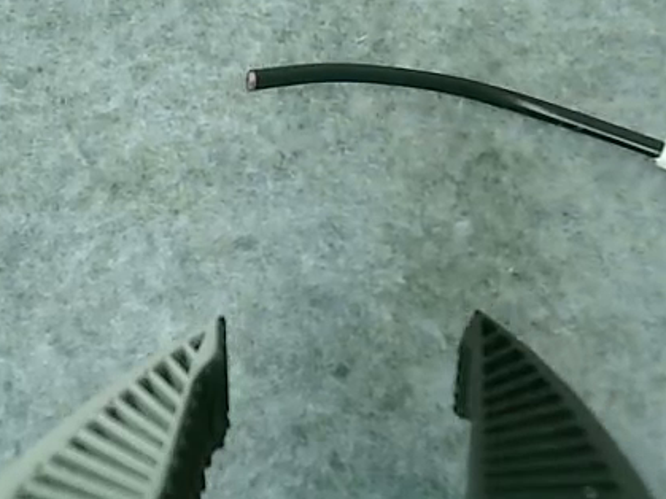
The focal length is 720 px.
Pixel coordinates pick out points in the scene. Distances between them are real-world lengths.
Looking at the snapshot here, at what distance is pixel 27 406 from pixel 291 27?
5.11 inches

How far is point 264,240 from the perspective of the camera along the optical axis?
190mm

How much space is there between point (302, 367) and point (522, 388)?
80mm

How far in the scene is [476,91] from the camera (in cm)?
20.8

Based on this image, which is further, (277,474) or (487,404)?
(277,474)

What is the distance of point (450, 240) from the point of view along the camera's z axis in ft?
0.634

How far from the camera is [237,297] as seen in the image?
0.603 feet

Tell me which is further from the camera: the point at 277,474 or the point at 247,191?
the point at 247,191

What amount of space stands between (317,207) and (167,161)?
4.4 cm

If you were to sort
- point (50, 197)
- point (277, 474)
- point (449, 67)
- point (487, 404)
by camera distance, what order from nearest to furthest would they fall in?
point (487, 404)
point (277, 474)
point (50, 197)
point (449, 67)

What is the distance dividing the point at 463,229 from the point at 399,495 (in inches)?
2.74

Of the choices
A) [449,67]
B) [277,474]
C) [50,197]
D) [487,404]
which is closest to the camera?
[487,404]

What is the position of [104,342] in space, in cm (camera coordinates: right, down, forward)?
(-5.7, 2.3, 17.7)

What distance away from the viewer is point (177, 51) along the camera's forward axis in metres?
0.211

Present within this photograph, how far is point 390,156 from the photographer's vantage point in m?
0.202

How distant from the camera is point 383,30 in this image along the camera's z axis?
21.8cm

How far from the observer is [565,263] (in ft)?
0.632

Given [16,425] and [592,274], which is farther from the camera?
[592,274]

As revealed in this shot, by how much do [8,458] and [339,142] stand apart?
0.381 feet

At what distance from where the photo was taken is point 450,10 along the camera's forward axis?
0.728 feet

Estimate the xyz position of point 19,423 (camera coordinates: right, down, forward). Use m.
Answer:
(-0.074, 0.041, 0.169)

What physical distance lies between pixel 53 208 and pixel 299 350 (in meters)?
0.077

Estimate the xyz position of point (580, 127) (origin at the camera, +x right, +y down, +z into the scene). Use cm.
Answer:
(7.0, -3.5, 20.6)
